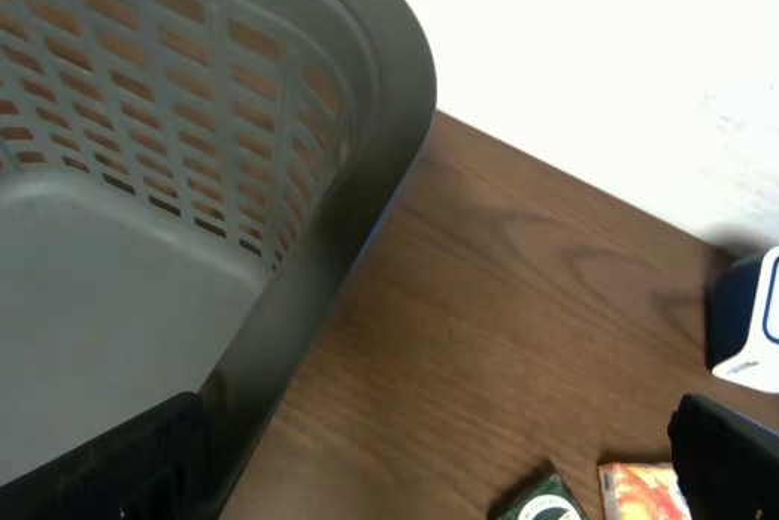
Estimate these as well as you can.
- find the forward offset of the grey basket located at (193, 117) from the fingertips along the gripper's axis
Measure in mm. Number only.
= 197
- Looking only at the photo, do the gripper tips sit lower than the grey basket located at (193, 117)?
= yes
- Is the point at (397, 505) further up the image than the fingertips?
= no
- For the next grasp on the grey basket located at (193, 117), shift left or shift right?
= left
